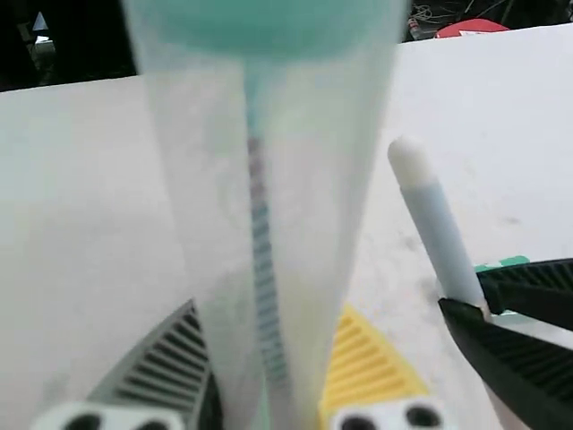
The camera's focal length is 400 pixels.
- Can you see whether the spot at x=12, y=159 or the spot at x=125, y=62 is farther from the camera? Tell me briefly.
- The more distant is the spot at x=125, y=62.
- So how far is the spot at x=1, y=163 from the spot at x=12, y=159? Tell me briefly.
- Around 8 millimetres, point to point.
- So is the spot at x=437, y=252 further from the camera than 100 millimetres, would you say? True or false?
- True.
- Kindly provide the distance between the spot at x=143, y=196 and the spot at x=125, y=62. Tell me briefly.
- About 409 millimetres, straight-line.
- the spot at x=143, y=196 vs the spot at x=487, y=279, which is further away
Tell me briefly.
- That's the spot at x=143, y=196.
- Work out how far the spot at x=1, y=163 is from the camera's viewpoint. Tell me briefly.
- The spot at x=1, y=163 sits about 323 millimetres away.
